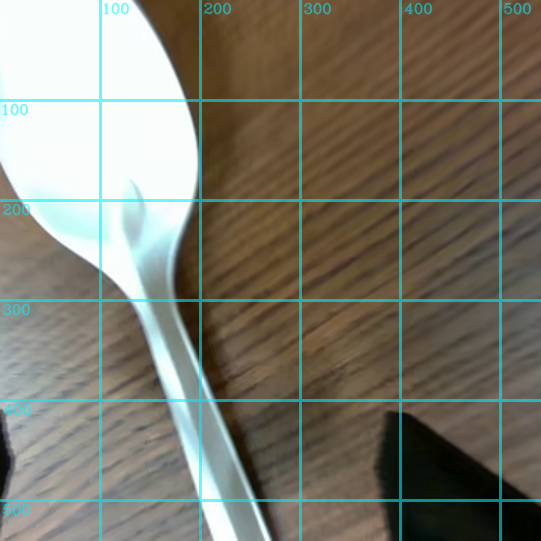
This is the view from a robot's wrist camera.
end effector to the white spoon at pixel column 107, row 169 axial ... 3.4 centimetres
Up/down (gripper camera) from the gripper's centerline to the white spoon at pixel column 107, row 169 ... Up
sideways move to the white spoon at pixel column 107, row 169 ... Left: 1.7 centimetres
